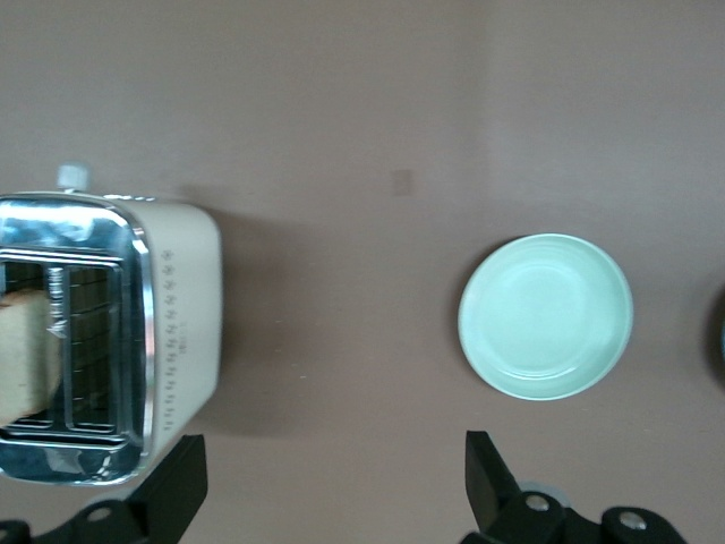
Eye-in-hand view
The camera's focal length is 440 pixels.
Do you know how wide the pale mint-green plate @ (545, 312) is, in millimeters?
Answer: approx. 204mm
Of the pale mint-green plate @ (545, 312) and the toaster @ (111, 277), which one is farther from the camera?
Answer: the pale mint-green plate
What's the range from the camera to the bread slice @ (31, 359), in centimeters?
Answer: approx. 35.5cm
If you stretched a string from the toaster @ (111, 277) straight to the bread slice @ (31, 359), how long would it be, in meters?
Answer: approx. 0.098m
